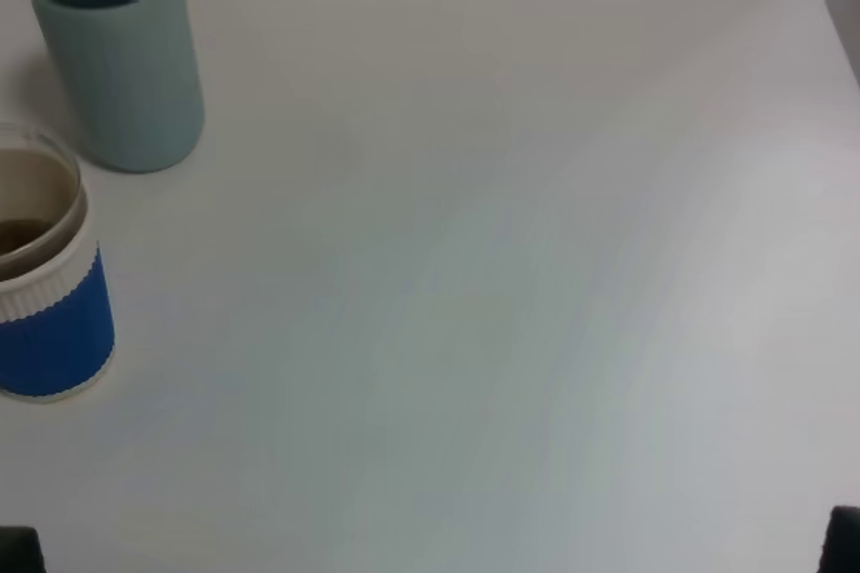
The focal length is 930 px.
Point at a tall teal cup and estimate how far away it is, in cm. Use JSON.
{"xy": [120, 76], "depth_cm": 40.8}
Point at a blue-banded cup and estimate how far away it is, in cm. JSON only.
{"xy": [20, 293], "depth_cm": 31.5}
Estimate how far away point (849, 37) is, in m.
0.623
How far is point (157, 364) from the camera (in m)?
0.404
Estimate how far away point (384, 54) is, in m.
0.548
